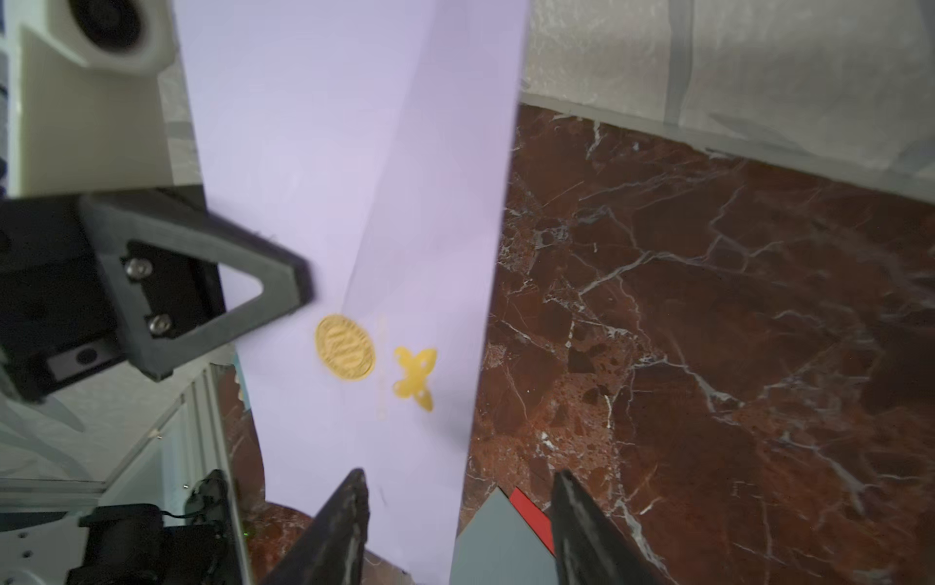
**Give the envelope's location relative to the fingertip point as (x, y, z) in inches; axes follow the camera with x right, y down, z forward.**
(-1.1, -3.9, -0.4)

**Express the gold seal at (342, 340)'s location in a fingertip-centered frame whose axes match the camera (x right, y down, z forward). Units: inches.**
(-1.7, -1.4, 0.9)

